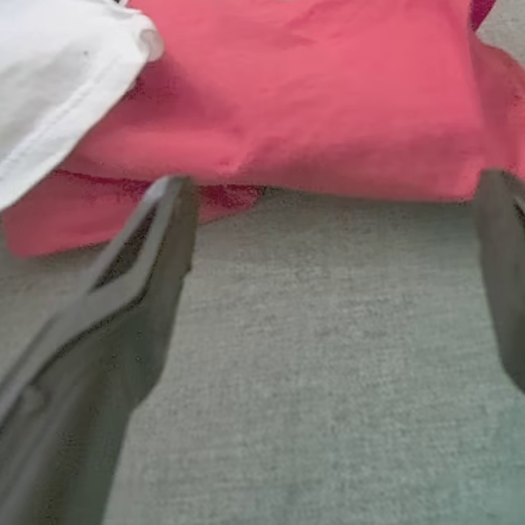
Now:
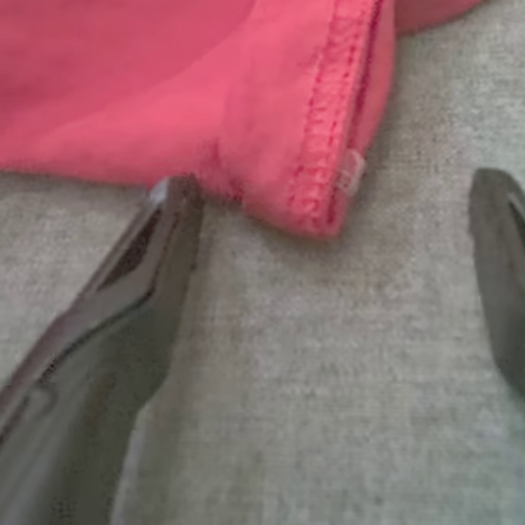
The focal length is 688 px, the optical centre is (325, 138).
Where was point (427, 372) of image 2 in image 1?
[320, 315]
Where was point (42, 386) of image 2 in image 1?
on the gripper
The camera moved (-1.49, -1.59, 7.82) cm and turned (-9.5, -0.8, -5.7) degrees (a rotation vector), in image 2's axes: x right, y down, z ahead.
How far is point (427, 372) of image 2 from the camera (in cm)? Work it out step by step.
Same point in image 1: (320, 315)
Lens distortion: small
Without the rotation = (320, 315) rotated by (9.5, 0.8, 5.7) degrees = (318, 197)
Shift in y = 197 − 372 = -175 px
Pixels from centre = 197 − 138 = 59 px
Depth = (focal length × move down − pixels from centre × move ahead) / shift = (688 × (-1.59) − 59 × 7.82) / (-175) = (-1093.92 − 461.38) / (-175) = -1555.3 / (-175) = 8.9 cm
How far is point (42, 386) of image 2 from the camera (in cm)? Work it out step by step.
Same point in image 1: it moves with the camera, so can't triangulate
Depth ≈ 7.1 cm
